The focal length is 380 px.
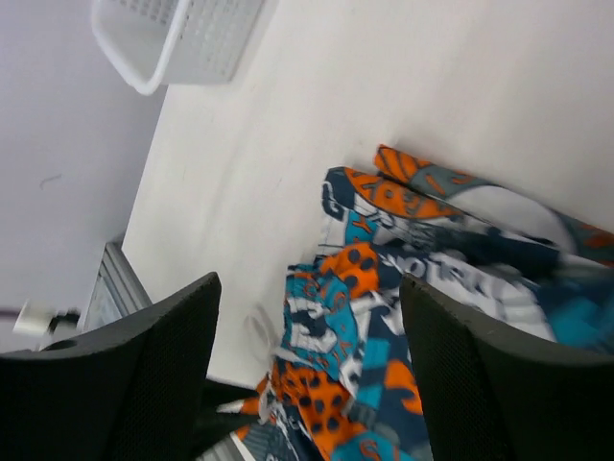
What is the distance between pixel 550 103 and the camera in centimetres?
23.1

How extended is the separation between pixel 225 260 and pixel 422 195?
0.928 feet

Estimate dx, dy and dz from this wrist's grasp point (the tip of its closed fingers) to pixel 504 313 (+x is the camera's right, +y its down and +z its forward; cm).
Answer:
(10.2, 3.0, 4.5)

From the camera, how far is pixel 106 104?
1.991 ft

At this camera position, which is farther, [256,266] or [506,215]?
[256,266]

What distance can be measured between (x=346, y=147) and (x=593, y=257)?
8.27 inches

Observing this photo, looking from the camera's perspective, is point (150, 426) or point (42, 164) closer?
point (150, 426)

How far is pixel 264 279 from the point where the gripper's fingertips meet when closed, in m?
0.273

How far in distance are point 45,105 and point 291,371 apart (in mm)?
573

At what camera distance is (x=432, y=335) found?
10.2cm

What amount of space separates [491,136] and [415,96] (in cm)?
7.3

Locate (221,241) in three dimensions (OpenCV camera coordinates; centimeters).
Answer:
(-12.8, 1.8, 46.8)

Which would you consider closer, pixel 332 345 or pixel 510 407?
pixel 510 407

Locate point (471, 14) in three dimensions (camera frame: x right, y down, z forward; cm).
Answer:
(11.4, -16.0, 26.6)

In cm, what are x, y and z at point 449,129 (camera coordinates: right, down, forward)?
(9.9, -7.5, 27.4)

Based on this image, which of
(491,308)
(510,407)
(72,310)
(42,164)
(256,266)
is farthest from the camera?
(72,310)

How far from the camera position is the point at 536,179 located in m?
0.234

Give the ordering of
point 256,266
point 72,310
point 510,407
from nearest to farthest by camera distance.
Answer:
point 510,407
point 256,266
point 72,310

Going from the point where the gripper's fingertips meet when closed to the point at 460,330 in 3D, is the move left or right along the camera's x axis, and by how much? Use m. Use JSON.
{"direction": "right", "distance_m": 0.034}

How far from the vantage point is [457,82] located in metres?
0.272

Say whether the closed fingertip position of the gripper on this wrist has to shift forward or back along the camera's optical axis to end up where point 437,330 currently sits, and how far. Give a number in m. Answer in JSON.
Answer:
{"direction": "back", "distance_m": 0.052}

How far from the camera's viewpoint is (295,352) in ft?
1.094

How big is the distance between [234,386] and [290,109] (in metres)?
0.285

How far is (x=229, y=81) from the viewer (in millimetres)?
458

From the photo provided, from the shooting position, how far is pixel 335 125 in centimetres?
34.7

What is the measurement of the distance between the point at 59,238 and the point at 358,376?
0.674 meters

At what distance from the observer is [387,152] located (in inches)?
11.17
